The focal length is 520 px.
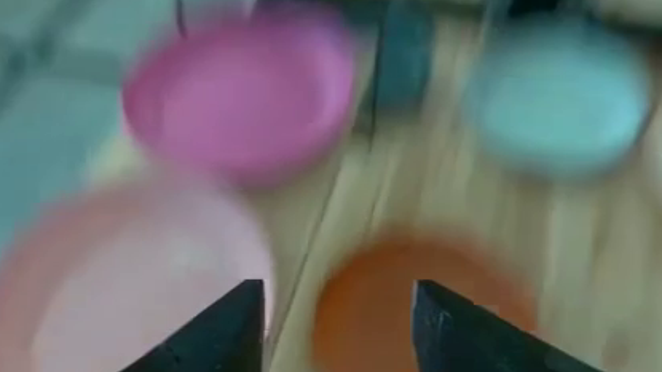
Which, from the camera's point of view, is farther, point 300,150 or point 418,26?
point 418,26

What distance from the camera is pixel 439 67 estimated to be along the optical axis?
703 mm

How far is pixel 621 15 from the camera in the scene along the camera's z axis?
0.725 metres

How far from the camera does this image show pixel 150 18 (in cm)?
220.8

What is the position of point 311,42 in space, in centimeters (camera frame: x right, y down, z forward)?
(-1.8, -13.1, 48.0)

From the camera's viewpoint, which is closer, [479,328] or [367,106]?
[479,328]

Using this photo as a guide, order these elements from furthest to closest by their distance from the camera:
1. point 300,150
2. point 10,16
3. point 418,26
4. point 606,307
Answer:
point 10,16
point 418,26
point 606,307
point 300,150

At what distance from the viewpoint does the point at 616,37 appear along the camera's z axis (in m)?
0.704

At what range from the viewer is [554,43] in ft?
2.318

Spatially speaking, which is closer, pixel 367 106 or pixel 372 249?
pixel 372 249

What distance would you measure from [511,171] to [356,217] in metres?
0.186

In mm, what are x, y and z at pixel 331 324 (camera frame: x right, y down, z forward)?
(-1, 130, 476)

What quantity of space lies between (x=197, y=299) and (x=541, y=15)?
57.0 cm

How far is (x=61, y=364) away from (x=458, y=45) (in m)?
0.616

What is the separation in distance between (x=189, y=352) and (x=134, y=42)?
2286mm

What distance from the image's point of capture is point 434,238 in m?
0.519

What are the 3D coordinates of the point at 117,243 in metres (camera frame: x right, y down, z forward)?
(-0.164, 0.044, 0.383)

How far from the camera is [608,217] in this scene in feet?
1.839

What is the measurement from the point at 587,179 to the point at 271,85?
0.368m

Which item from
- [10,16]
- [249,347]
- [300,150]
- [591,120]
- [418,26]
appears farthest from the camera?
[10,16]

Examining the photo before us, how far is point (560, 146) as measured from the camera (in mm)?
616

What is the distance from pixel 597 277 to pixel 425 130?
24.7cm

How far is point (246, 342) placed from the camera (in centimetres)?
7.8
